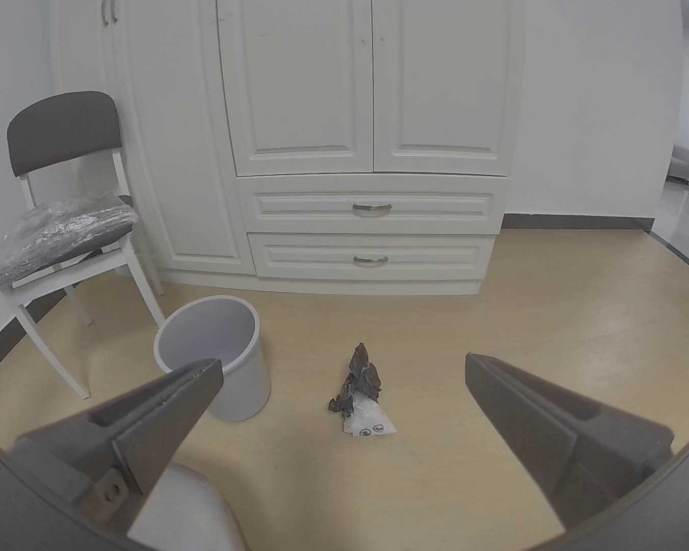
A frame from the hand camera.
Query: Does the surface at column 289, row 8 appear closer to the camera than the surface at column 197, row 392 in this picture?
Result: no
Query: The surface at column 564, row 231 vs the surface at column 191, row 32: how much deeper into the scene is the first in centimetres? No need to be exact.
Result: The additional distance from the camera to the surface at column 564, row 231, beyond the surface at column 191, row 32, is 82 cm.
Query: How far is it from the surface at column 197, row 392 over to the surface at column 481, row 63 in centimetres? No need to be exact.
Result: The estimated distance from the surface at column 481, row 63 to the surface at column 197, row 392 is 78 cm.
Query: How far into the scene is the surface at column 481, row 63, counting from the camera in centimetres? No need to be exact.
Result: Measured from the camera, the surface at column 481, row 63 is 47 cm away.
Query: depth of the surface at column 120, row 315
In centimetres, please. No need to be exact.
Result: Measured from the camera, the surface at column 120, row 315 is 84 cm away.
Query: What is the distance between the surface at column 564, row 231 and the surface at column 289, row 8, measured point to point in centimetres? No need to be exact.
Result: Between the surface at column 564, row 231 and the surface at column 289, row 8, the distance is 171 cm.
Query: The surface at column 420, row 381: more than 100 cm from the lens or not?
Result: no
Query: Report the point-to-point distance between the surface at column 191, row 32 and the surface at column 420, row 381. In centimetres, please. No need to be exact.
Result: In the real scene, the surface at column 191, row 32 and the surface at column 420, row 381 are separated by 112 cm, point to point.
